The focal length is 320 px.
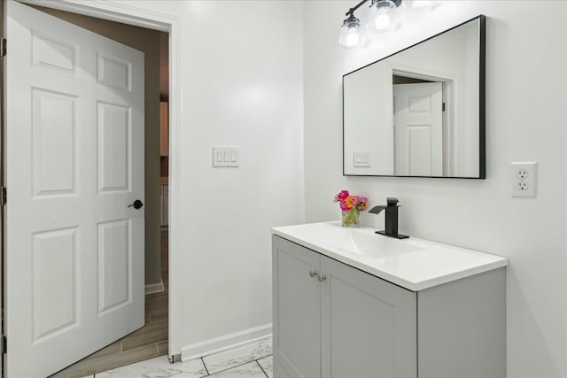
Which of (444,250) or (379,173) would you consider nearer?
(444,250)

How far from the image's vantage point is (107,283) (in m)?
2.05

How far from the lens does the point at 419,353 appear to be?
0.88 metres

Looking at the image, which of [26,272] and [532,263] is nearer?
[532,263]

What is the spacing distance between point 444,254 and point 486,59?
732 millimetres

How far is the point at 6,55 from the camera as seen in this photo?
156 centimetres

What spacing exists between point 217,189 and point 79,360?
51.4 inches

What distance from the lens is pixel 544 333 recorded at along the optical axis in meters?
1.03

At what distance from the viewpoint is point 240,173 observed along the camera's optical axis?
6.72ft

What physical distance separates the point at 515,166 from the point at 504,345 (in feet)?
2.06

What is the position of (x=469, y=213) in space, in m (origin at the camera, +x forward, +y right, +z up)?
(1.24, 0.72, -0.10)

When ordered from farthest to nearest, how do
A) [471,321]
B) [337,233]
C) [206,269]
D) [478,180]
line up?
[206,269] > [337,233] > [478,180] > [471,321]

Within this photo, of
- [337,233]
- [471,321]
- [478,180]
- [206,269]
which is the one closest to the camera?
[471,321]

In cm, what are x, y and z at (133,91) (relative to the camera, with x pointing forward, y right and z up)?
(218, -103, 67)

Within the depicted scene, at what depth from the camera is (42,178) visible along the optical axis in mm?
1700

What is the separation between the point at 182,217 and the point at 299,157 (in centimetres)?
91

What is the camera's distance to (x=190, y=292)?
1.91 meters

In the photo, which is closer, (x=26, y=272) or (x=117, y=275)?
(x=26, y=272)

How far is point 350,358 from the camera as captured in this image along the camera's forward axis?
44.2 inches

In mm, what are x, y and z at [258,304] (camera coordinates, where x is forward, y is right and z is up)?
(2146, -171, -779)

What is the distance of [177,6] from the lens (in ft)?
5.98

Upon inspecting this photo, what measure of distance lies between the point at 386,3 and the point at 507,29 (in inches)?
20.8

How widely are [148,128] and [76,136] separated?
3.38 ft
